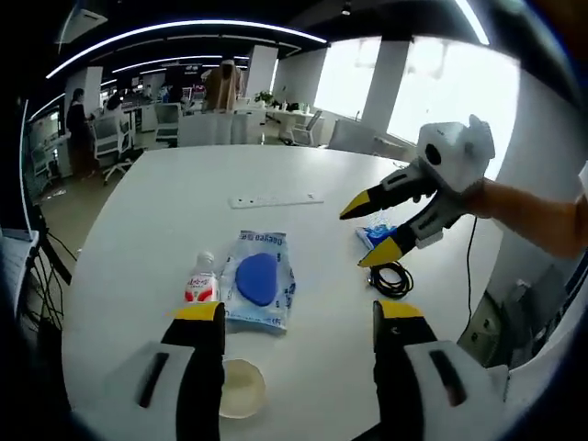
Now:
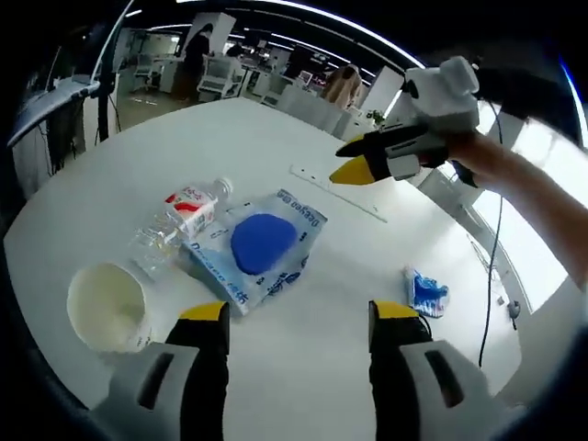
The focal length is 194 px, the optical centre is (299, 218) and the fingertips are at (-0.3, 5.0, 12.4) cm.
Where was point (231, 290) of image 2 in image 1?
[267, 322]
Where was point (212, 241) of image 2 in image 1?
[231, 301]
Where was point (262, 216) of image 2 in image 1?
[244, 261]
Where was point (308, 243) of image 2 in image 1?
[285, 259]
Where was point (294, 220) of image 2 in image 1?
[265, 249]
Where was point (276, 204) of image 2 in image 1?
[246, 246]
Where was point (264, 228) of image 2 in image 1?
[252, 268]
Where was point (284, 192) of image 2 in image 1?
[244, 232]
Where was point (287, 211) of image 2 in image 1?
[256, 246]
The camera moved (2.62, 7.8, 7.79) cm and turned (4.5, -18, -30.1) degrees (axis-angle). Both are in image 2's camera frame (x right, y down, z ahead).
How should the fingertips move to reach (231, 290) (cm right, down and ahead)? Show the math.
Same point in image 1: (267, 322)
Lens distortion: too large to triangulate
Depth ~ 18.6 cm
Right of the camera ~ -7.2 cm
Down from the camera ~ 7.6 cm
Offset = (right, down, depth) - fingertips = (-7.2, 7.6, 18.6) - (-0.3, 5.0, 12.4) = (-6.9, 2.6, 6.2) cm
Is that point where the fingertips would close? no
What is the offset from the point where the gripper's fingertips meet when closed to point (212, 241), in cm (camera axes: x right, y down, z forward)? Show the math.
Same point in image 1: (231, 301)
Lens distortion: too large to triangulate
Depth ~ 22.3 cm
Right of the camera ~ -10.8 cm
Down from the camera ~ 2.8 cm
Offset = (right, down, depth) - fingertips = (-10.8, 2.8, 22.3) - (-0.3, 5.0, 12.4) = (-10.5, -2.2, 9.9) cm
Is that point where the fingertips would close? no
